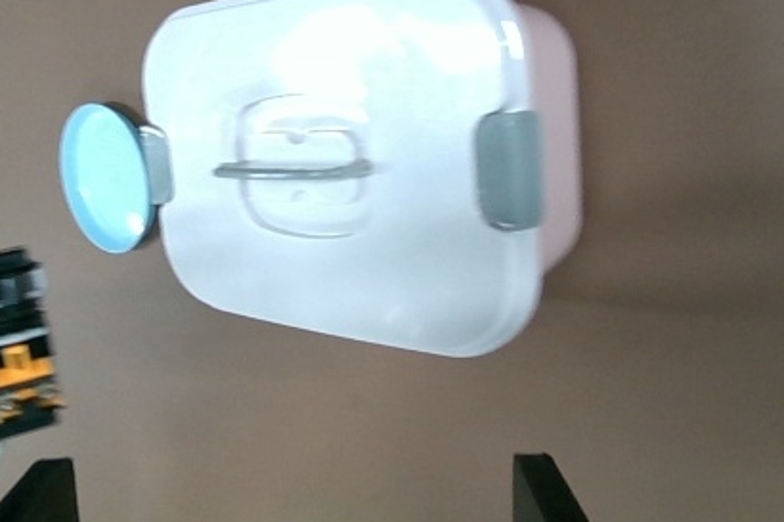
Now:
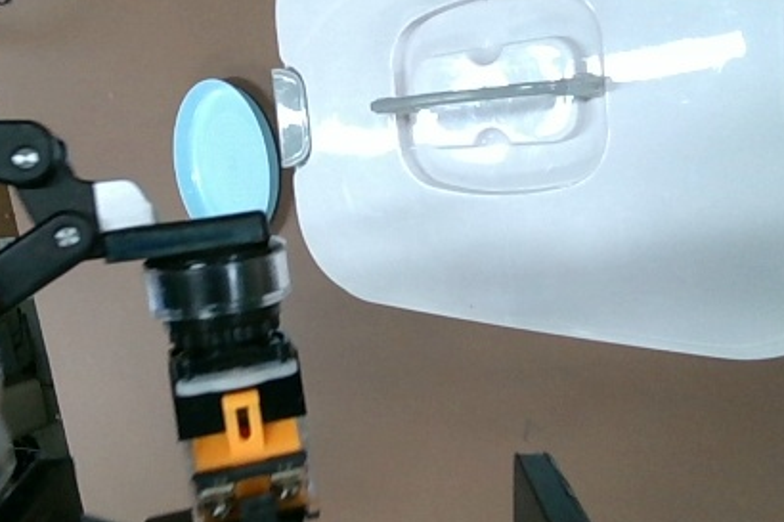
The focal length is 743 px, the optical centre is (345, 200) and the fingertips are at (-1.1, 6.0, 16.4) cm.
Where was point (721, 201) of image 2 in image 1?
[438, 254]
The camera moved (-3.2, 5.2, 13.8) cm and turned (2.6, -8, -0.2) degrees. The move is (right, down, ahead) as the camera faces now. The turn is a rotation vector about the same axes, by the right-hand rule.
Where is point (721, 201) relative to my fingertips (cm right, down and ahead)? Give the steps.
Match in image 1: (438, 254)
Lens distortion: small
Without the rotation = (438, 254) rotated by (-2.6, 8, 0.2) degrees = (546, 291)
Shift in x = 546 - 721 = -175 px
Pixels from centre = 546 - 345 = 201 px
Depth = (focal length * move right - pixels from centre * move ahead) / shift = (743 * (-3.2) - 201 * 13.8) / (-175) = (-2377.6 - 2773.8) / (-175) = -5151.4 / (-175) = 29.4 cm
Right of the camera = (x - centre x) * depth / focal length = (721 - 345) * 29.4 / 743 = 14.9 cm
Down from the camera = (y - centre y) * depth / focal length = (201 - 200) * 29.4 / 743 = 0.0 cm
From the fingertips = (right, down, depth) - fingertips = (14.9, 0.0, 29.4) - (-1.1, 6.0, 16.4) = (16.0, -6.0, 13.0) cm
Would the fingertips close on that exact spot? no
